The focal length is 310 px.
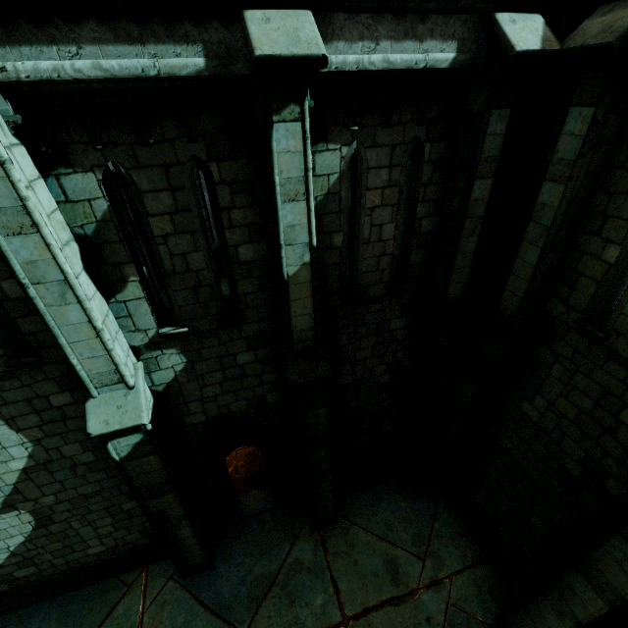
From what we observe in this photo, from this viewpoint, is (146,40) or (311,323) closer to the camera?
(146,40)

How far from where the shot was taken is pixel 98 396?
5.01m

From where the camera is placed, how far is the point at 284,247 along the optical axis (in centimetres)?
457

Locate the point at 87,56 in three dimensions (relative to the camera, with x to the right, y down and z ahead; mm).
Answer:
(-2268, -2583, 3148)

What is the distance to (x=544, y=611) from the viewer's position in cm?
557

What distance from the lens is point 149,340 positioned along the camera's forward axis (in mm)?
5293

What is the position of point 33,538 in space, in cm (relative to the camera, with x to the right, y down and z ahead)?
(-593, 474, 664)

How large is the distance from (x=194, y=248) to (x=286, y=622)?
804 cm

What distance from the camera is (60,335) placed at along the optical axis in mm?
4309

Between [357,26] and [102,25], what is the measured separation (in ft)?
8.82

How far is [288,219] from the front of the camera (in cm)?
438

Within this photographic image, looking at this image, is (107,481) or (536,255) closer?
(536,255)

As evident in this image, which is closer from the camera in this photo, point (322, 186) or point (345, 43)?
point (345, 43)

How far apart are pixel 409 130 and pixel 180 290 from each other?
168 inches

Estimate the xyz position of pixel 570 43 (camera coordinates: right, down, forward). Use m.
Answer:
(3.07, -3.24, 3.76)

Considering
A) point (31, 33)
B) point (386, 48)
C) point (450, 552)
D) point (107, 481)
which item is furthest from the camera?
point (450, 552)

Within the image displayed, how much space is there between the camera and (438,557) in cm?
764

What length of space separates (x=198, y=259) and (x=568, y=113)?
218 inches

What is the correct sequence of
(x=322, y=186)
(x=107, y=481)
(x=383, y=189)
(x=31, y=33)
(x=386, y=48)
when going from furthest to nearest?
(x=107, y=481)
(x=383, y=189)
(x=322, y=186)
(x=386, y=48)
(x=31, y=33)

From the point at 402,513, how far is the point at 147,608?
6.43 metres

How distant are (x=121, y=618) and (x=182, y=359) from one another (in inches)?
251

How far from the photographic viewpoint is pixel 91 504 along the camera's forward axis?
6660 millimetres

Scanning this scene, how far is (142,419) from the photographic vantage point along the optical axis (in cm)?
502
